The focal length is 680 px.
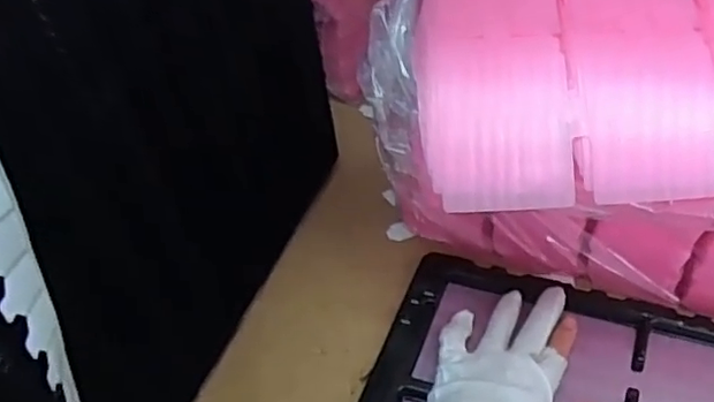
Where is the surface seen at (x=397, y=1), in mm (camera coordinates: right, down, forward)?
(29, -123, 433)

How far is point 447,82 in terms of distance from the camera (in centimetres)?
37.5

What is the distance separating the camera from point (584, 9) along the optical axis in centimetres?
38.6

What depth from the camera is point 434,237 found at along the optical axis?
0.563 m

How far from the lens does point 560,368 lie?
46.2 cm

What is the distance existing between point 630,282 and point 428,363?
0.551 feet

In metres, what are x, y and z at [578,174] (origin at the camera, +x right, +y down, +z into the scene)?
(0.122, -0.015, 0.357)

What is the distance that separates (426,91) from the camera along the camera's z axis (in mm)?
381

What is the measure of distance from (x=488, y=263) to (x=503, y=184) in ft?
0.638

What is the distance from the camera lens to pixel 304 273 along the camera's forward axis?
0.559m

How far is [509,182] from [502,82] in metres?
0.057

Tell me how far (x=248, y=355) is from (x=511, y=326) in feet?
0.636

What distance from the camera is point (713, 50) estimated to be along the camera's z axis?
35.3 centimetres

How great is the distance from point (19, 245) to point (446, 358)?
276 mm

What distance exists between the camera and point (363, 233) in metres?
0.587

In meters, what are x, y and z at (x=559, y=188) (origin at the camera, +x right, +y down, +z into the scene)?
(0.110, -0.007, 0.353)

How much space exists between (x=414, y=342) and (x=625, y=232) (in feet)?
0.591

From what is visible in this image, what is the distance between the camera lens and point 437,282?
0.553m
